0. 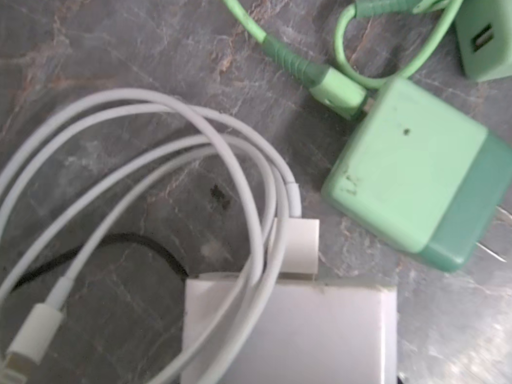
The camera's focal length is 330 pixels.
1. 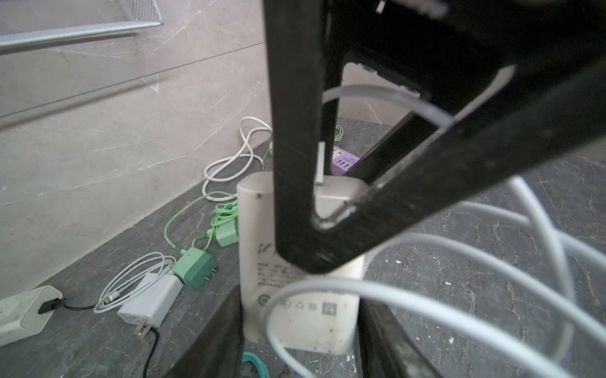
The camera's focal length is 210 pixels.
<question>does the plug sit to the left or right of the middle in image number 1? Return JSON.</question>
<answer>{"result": "left"}</answer>
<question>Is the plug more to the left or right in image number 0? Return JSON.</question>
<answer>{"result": "right"}</answer>
